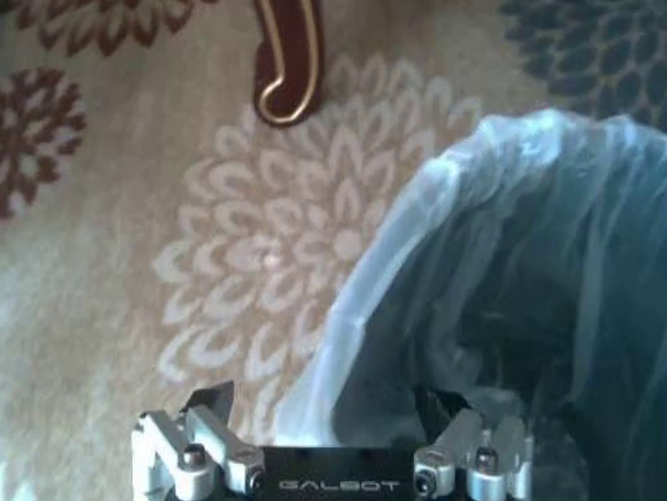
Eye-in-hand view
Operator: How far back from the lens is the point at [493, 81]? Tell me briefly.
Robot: The z-distance from the camera to the point at [493, 81] is 567 millimetres.
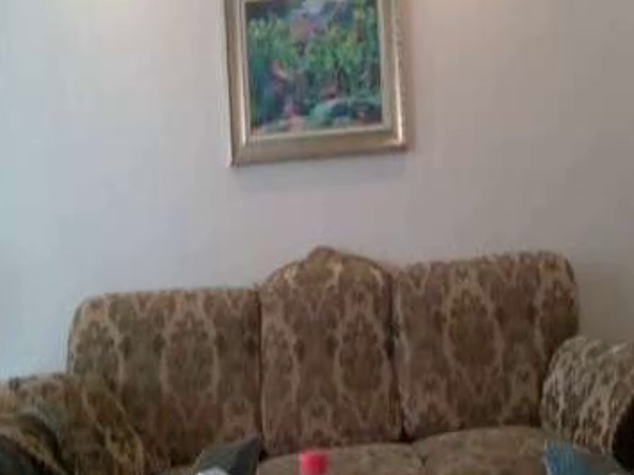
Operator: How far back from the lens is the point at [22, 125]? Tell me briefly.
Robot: The z-distance from the camera to the point at [22, 125] is 2697 millimetres.
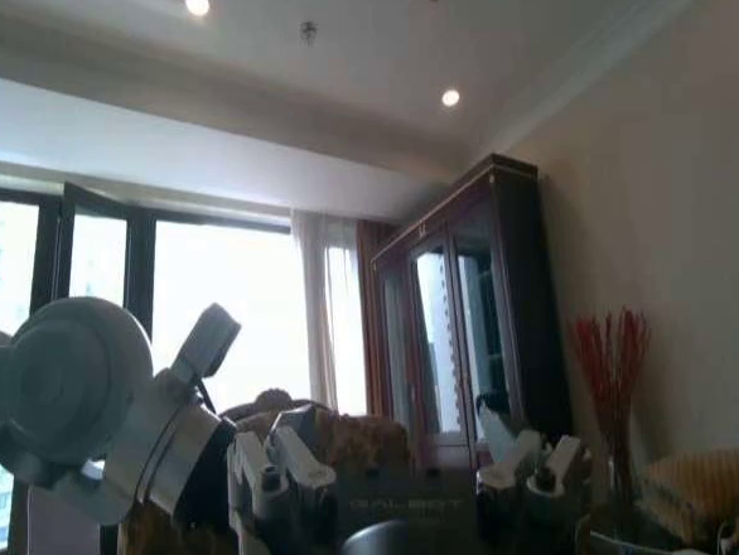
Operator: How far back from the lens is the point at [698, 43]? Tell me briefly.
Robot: The z-distance from the camera to the point at [698, 43] is 1963 millimetres.
